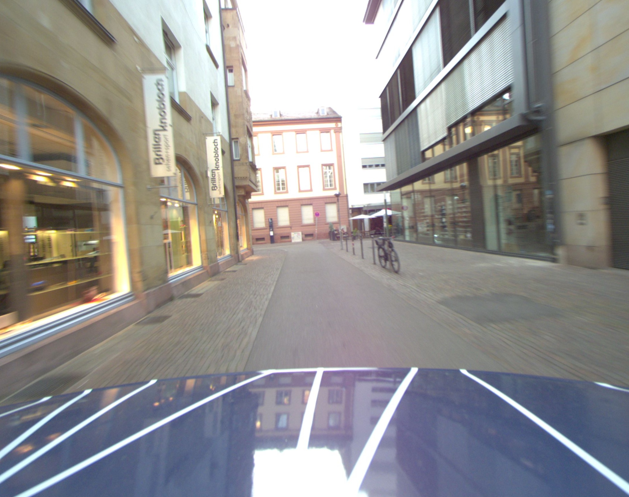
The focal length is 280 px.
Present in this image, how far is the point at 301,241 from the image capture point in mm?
30913

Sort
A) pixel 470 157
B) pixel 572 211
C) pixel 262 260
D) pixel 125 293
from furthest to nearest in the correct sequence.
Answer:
pixel 262 260, pixel 470 157, pixel 572 211, pixel 125 293

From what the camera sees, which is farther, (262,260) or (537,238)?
(262,260)

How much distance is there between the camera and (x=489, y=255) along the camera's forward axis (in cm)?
1011

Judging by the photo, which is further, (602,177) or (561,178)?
(561,178)

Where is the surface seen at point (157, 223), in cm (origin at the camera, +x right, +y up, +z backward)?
(-351, 59, -627)

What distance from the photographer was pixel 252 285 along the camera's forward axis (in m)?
8.65

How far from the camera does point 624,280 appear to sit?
593 centimetres

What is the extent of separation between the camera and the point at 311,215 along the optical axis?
103 feet

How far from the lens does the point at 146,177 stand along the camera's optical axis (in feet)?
19.5

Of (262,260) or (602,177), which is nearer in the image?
(602,177)

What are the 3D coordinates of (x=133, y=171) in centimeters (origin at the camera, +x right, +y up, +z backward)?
(-358, 153, -548)

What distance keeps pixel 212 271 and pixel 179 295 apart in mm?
2631

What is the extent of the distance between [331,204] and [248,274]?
867 inches

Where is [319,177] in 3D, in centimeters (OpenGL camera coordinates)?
(61, 811, -3124)

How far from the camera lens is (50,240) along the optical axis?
12.6m

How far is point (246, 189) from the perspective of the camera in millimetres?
14852

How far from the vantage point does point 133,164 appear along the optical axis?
5.49 meters

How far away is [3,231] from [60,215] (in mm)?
12064

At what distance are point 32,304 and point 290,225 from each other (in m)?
27.4

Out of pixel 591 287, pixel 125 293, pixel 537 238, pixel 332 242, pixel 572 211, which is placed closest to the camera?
pixel 125 293

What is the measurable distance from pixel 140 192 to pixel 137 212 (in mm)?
426

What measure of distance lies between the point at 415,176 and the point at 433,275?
760 centimetres
